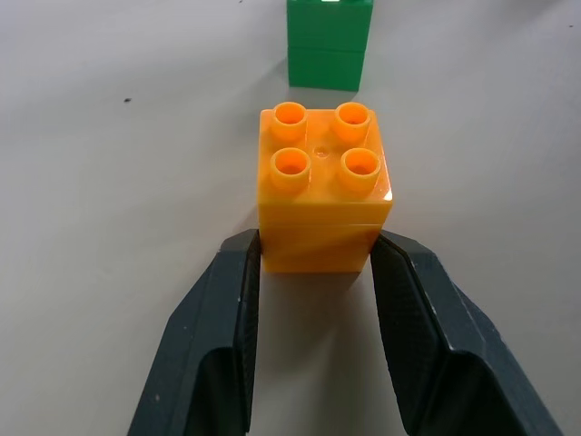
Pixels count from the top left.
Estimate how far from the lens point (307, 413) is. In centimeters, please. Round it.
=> Approx. 9 cm.
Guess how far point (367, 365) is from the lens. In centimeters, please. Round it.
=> Approx. 9 cm.
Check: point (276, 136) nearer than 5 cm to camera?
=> No.
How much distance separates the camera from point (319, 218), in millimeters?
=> Approx. 87 mm.
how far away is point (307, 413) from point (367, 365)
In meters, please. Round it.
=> Approx. 0.02 m.
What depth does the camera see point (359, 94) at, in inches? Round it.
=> Approx. 6 in.
